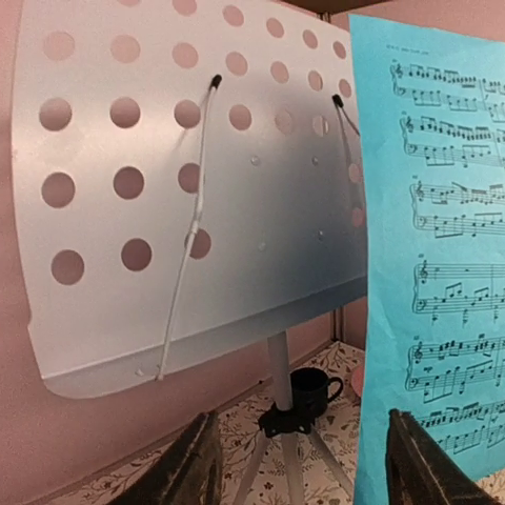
- move to the blue sheet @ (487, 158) in tool frame: right by 0.10 m, up by 0.06 m, forward by 0.12 m
- the stand @ (279, 358) along-axis offset from the jaw tips: 0.20 m
- hand lateral shift for the tripod leg @ (262, 442): left by 0.05 m
- the stand @ (279, 358) left or right of hand: left
- wrist image vertical delta from the gripper's centerline to the tripod leg @ (262, 442): down by 0.27 m
- tool tip to the tripod leg @ (262, 442) along axis: 0.17 m
